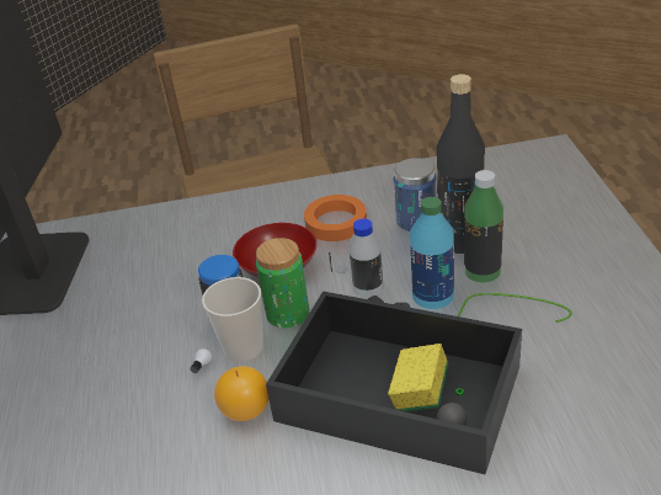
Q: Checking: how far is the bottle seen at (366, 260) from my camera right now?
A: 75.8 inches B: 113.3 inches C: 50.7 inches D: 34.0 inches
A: C
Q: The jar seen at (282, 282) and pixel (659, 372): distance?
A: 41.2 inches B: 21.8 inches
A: B
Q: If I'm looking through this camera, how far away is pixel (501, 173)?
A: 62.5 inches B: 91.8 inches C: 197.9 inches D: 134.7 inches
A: A
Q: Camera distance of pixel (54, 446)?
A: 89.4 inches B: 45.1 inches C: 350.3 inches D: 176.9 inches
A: B
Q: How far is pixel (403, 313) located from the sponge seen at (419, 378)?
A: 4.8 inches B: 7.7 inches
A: A
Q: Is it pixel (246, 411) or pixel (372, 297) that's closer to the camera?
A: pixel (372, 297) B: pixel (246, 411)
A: B
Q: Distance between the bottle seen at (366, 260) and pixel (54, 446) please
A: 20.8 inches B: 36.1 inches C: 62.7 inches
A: A
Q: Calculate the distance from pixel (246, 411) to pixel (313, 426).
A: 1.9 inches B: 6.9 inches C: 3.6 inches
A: C
